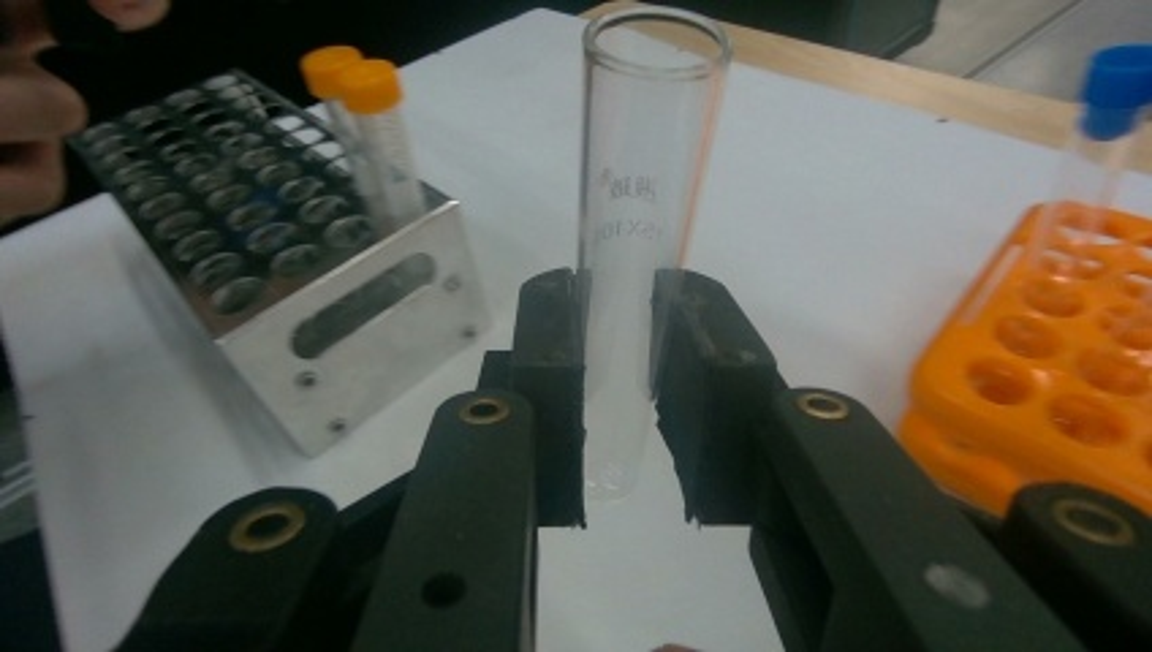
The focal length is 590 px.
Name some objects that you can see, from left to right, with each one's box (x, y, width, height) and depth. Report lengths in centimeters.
metal test tube rack: [71, 71, 418, 385], 25.7 cm
orange capped tube: [299, 46, 65, 103], 20.5 cm
orange test tube rack: [899, 204, 253, 312], 17.6 cm

